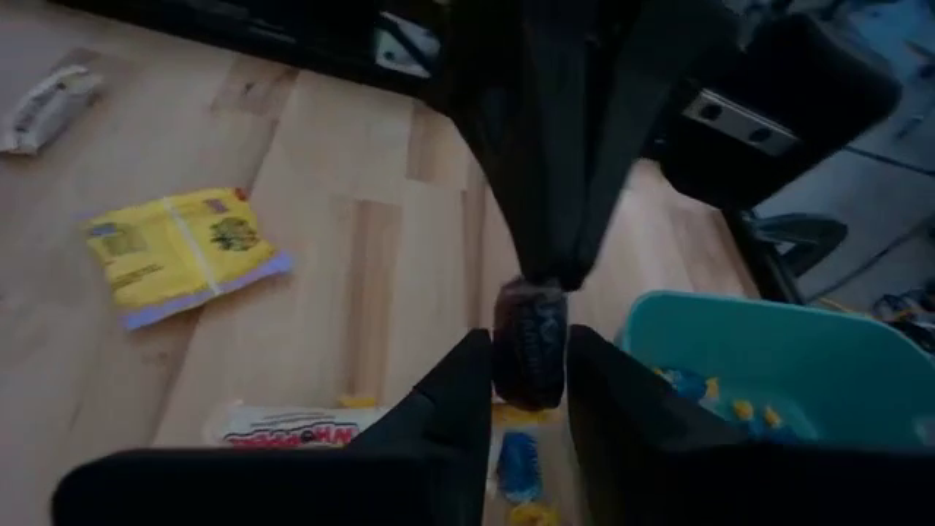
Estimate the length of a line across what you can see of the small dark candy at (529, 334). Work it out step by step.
Actual size ≈ 2.8 cm
Edge pixels: (525, 408), (533, 285)
Size in pixels = √((533 - 525)² + (408 - 285)²) = 123 px
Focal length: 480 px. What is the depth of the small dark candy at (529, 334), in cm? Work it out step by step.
Depth = focal length × actual size / size in pixels = 480 × 2.8 / 123 = 10.9 cm
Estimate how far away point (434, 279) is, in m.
0.291
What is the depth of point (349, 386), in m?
0.235
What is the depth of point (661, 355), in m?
0.271
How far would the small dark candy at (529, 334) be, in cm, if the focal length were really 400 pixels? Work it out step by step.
Depth = focal length × actual size / size in pixels = 400 × 2.8 / 123 = 9.1 cm
